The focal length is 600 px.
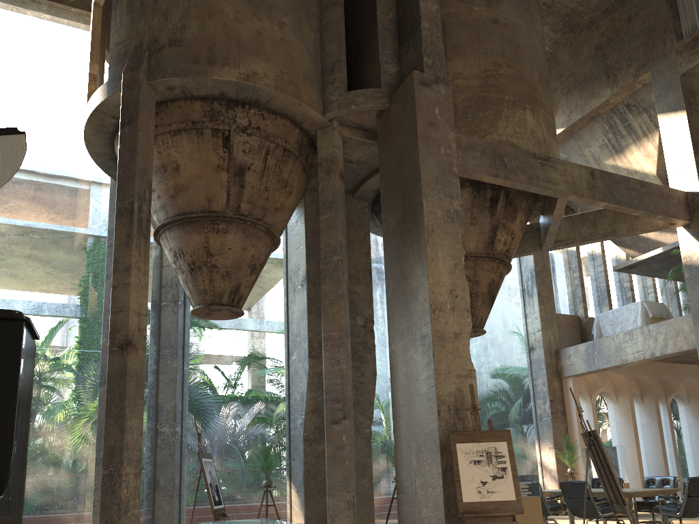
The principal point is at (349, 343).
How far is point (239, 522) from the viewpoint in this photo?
777 cm

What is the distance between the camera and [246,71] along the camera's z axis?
8.17 m

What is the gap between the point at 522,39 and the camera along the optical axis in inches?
428

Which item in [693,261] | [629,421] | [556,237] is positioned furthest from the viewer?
[629,421]

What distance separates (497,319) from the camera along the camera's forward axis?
197ft

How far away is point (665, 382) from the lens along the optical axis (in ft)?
55.1

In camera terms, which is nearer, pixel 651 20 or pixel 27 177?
pixel 651 20

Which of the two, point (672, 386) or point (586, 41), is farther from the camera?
point (672, 386)

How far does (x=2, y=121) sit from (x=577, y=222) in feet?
72.8

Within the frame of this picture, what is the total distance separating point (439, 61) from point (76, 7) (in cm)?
890

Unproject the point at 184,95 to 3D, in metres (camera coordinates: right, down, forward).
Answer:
(-2.29, -3.44, 8.35)

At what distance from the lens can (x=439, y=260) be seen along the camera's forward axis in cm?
769

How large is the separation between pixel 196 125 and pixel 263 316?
151 feet

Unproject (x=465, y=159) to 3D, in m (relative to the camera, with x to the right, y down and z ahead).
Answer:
(1.83, -2.90, 9.47)

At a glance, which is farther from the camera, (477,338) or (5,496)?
(477,338)

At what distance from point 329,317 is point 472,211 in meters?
3.75

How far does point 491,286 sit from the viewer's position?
1110 centimetres

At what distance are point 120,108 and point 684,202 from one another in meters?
10.4

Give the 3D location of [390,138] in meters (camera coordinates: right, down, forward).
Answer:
(0.59, -2.96, 8.70)

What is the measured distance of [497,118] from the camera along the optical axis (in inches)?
401

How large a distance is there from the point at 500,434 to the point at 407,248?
2.76m

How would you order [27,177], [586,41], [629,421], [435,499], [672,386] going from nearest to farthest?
[435,499] < [586,41] < [629,421] < [672,386] < [27,177]

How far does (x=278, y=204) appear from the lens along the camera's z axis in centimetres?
932
